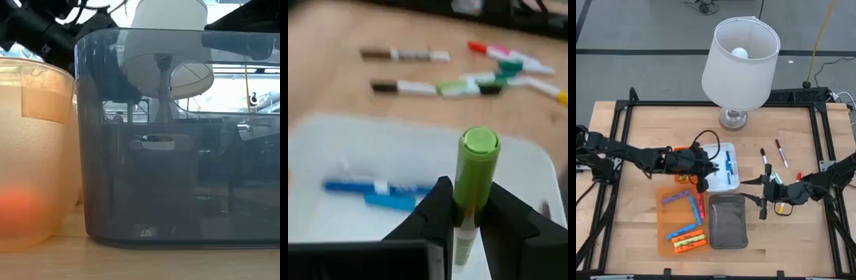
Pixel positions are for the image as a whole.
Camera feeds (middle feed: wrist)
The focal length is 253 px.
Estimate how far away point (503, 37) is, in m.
0.451
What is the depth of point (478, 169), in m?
0.074
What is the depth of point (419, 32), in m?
0.437
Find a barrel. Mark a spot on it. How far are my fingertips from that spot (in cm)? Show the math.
Where the fingertips would meet: at (462, 186), depth ≈ 11.0 cm
Barrel: at (468, 211), depth ≈ 8.5 cm
Forward = object depth - fingertip depth = 8.5 - 11.0 = -2.5 cm
Right of the fingertips ≈ 0.0 cm
Down from the fingertips ≈ 0.5 cm
Total distance = √(forward² + right² + down²) = √((-2.5)² + 0.0² + 0.5²) = 2.5 cm
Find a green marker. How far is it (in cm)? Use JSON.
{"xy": [477, 168], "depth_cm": 7.4}
